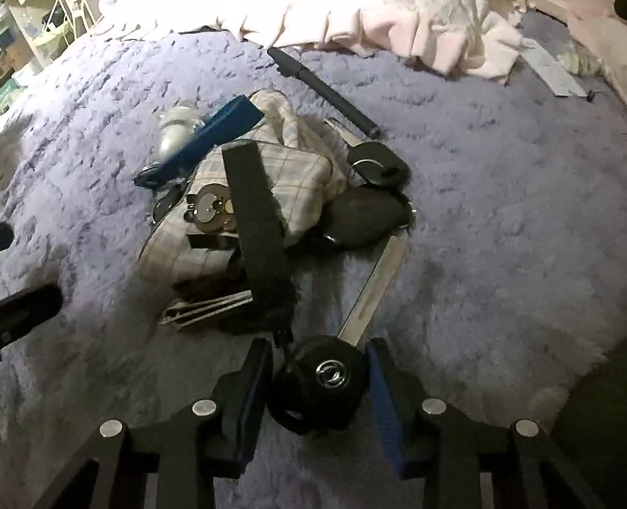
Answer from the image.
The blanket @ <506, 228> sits 149 mm from the camera.
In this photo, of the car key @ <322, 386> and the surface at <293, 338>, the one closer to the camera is the car key @ <322, 386>.
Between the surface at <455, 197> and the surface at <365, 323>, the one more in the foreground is the surface at <365, 323>.
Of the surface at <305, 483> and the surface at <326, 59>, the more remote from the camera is the surface at <326, 59>.
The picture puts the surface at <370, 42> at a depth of 224 mm.
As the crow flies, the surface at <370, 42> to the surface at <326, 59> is 42 mm.
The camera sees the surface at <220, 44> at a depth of 276 mm.
